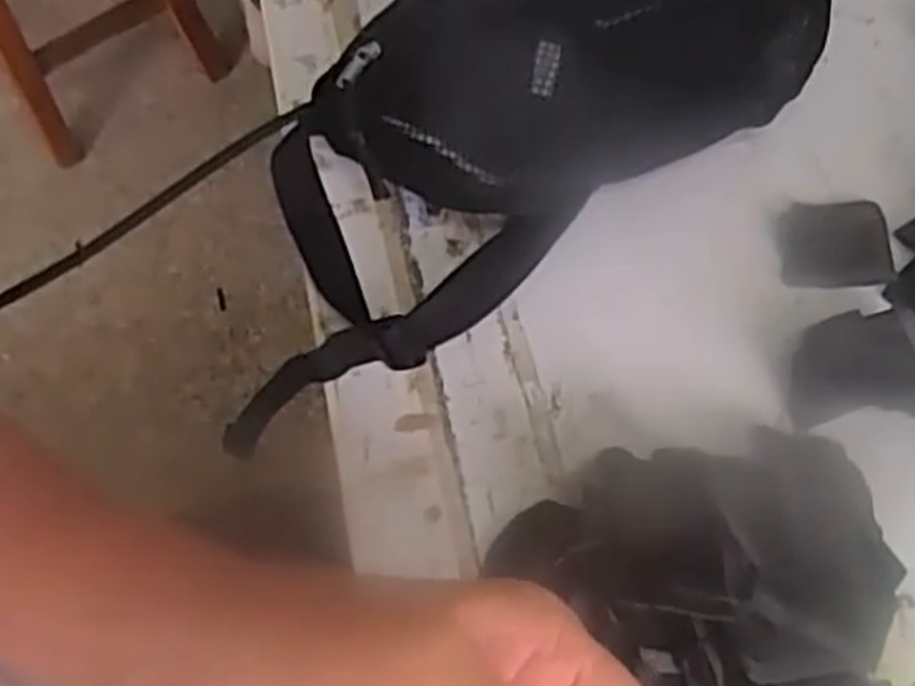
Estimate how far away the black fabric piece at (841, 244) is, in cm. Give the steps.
Edges: (774, 244), (891, 244)
Real size ≈ 5.7 cm
Size in pixels = 891 − 774 = 117 px
Focal length ≈ 980 px
Depth = focal length × real size / size in pixels = 980 × 5.7 / 117 = 47.7 cm
